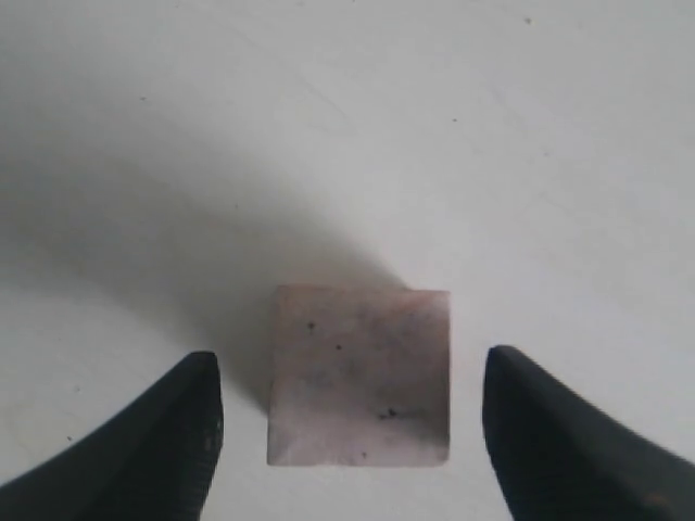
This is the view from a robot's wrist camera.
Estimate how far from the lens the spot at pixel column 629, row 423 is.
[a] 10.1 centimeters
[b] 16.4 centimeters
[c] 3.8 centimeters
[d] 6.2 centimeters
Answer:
[b]
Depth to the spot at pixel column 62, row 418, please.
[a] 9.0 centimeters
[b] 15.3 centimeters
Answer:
[b]
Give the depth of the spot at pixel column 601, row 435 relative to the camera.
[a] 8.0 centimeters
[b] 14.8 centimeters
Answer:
[a]
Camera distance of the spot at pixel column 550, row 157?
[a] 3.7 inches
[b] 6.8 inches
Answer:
[b]
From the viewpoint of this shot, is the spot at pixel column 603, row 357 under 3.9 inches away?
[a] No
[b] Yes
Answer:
[a]
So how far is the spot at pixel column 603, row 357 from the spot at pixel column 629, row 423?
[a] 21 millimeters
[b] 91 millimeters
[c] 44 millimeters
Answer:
[a]
